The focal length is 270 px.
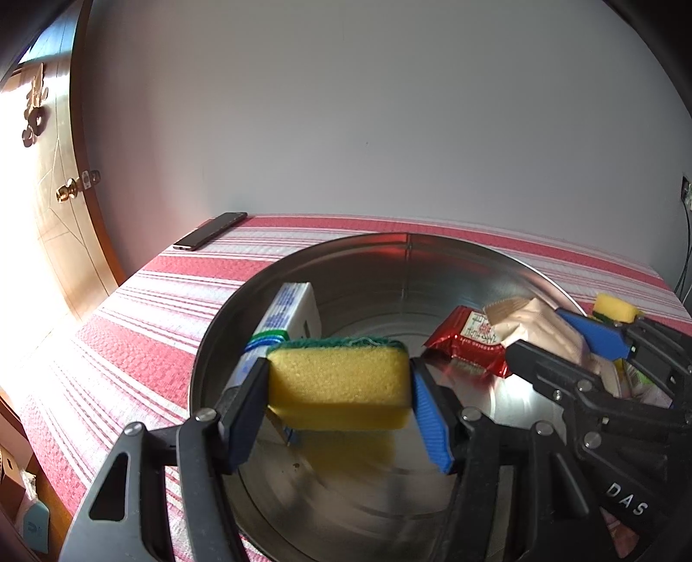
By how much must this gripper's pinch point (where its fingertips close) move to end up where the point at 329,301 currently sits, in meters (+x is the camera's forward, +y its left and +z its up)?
(0.097, 0.008, 0.031)

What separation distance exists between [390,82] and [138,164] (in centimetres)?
63.1

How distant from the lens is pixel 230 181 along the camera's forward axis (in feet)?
1.569

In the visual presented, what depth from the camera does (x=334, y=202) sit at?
1.524 feet

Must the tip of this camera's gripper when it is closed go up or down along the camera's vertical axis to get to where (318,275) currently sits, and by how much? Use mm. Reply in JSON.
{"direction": "up", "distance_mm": 53}

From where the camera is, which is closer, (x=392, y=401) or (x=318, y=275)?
(x=392, y=401)

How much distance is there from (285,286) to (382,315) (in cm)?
9.4

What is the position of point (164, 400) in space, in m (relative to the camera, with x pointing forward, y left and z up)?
(0.169, 0.141, -0.084)

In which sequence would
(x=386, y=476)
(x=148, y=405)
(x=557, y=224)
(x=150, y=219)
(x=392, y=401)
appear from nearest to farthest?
1. (x=392, y=401)
2. (x=386, y=476)
3. (x=148, y=405)
4. (x=557, y=224)
5. (x=150, y=219)

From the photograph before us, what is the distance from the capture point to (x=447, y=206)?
0.418m

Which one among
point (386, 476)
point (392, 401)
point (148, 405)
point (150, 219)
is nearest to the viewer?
point (392, 401)

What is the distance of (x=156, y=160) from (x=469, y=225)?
71.0cm

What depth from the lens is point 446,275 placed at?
23.9cm

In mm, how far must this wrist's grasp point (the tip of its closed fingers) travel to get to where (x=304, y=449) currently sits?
61

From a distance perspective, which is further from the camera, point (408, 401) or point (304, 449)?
point (304, 449)

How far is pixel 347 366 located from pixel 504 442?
0.066 meters

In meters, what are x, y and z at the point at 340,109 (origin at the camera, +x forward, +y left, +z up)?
(0.356, -0.003, 0.306)

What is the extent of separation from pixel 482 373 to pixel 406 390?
0.373ft

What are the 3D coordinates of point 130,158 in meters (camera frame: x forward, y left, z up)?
(0.472, 0.560, 0.370)

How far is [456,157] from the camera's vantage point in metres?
0.360

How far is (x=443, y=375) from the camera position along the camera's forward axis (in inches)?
6.95

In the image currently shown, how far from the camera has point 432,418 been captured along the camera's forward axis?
0.076 m

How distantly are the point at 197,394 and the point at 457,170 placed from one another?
0.454m

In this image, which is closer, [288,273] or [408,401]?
[408,401]

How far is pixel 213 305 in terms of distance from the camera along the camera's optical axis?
0.883 feet

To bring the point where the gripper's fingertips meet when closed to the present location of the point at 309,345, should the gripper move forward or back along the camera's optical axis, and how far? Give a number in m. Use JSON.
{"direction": "back", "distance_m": 0.020}

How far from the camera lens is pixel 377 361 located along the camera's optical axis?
0.333 feet
